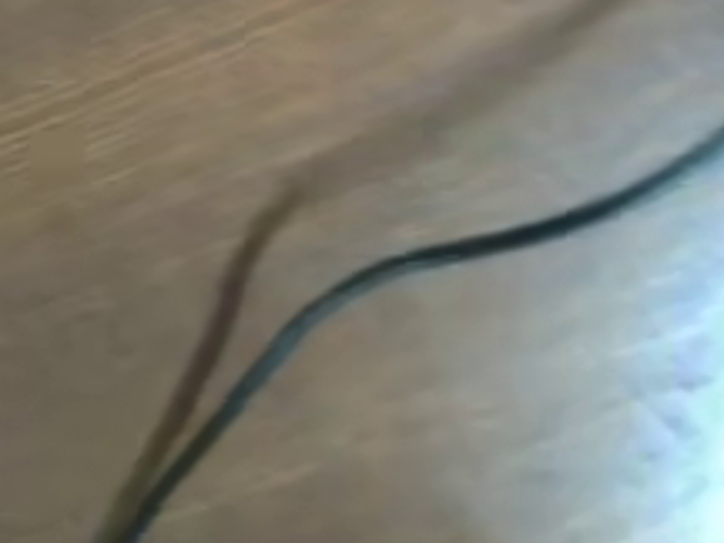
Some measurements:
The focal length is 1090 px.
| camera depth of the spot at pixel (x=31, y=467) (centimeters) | 27.6 |
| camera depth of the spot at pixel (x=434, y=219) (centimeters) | 27.4 |
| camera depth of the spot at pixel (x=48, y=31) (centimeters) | 25.8 |
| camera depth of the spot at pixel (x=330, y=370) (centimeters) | 27.8 |
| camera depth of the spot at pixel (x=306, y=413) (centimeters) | 28.0 |
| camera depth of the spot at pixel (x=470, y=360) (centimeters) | 28.1 |
